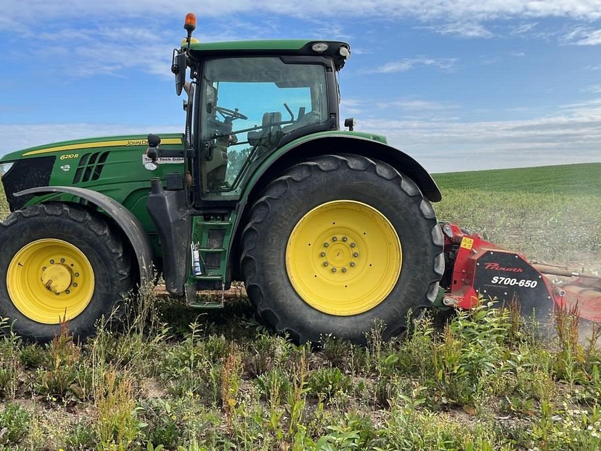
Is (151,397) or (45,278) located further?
(45,278)

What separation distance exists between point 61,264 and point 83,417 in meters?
1.73

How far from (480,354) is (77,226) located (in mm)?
3316

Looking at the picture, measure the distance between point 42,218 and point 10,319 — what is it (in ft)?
2.90

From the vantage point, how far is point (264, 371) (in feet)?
12.1

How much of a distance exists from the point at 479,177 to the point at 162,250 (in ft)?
156

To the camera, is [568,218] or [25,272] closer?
[25,272]

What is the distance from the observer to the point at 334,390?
11.4ft

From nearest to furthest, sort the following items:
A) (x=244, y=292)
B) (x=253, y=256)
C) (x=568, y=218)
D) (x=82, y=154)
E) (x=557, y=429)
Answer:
(x=557, y=429)
(x=253, y=256)
(x=82, y=154)
(x=244, y=292)
(x=568, y=218)

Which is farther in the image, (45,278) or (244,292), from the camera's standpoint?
(244,292)

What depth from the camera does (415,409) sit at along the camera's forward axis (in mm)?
3154

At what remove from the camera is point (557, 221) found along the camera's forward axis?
13208 mm

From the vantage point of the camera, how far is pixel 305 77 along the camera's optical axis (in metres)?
4.63

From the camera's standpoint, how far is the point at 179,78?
13.8 feet

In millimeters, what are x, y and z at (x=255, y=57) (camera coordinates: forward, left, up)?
(4503, 399, 1478)

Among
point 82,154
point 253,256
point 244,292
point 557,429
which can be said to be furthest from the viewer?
point 244,292

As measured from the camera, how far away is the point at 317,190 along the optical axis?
416cm

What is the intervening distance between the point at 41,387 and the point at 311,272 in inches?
85.0

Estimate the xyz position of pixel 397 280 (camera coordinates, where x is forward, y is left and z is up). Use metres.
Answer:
(4.24, -0.80, -0.45)

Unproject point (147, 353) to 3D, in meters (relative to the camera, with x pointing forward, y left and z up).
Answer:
(3.86, 1.16, -0.97)

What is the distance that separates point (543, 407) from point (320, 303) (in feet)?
5.99

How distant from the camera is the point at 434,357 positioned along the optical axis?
3.61 meters

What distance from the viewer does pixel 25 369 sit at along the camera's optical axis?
12.3 feet
